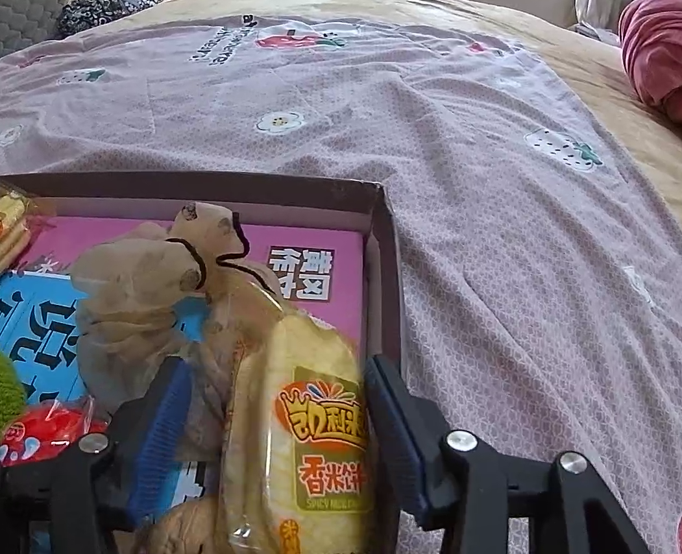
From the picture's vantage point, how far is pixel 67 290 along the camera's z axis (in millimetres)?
167

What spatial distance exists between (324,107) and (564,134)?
0.223 metres

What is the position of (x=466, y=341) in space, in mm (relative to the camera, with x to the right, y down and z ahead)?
(55, 28, 166)

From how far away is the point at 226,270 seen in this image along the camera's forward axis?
134mm

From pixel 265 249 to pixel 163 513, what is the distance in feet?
0.429

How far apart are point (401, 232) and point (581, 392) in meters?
0.121

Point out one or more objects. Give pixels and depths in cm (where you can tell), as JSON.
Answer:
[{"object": "beige mesh pouch", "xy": [135, 301]}, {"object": "yellow snack packet", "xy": [298, 444], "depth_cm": 9.7}, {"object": "pink flowered bedspread", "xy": [414, 120], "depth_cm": 28.1}, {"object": "walnut", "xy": [187, 548], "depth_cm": 8.3}]

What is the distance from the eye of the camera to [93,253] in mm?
136

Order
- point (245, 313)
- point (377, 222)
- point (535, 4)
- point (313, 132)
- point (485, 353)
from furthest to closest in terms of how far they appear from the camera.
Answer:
point (535, 4)
point (313, 132)
point (377, 222)
point (485, 353)
point (245, 313)

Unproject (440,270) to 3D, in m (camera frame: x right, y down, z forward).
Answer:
(0.048, -0.003, 0.189)

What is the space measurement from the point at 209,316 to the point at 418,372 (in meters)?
0.085

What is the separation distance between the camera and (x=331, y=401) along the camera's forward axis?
108 mm

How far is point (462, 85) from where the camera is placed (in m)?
0.348

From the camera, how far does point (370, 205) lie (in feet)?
0.634

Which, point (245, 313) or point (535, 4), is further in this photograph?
point (535, 4)

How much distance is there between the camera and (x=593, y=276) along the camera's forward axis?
19.6 cm

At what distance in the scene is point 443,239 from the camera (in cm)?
20.5

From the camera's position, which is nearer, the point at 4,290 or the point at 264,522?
the point at 264,522
